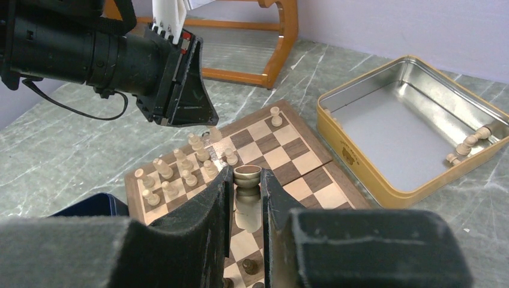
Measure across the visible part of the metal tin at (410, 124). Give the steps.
Actual span: about 19.8 cm
Endpoints: (345, 162), (468, 91)
Span in pixels = sqrt((468 - 345)^2 + (162 - 91)^2) = 142 px
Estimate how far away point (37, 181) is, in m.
0.468
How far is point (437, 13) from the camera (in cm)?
40.6
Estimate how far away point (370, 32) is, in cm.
48.6
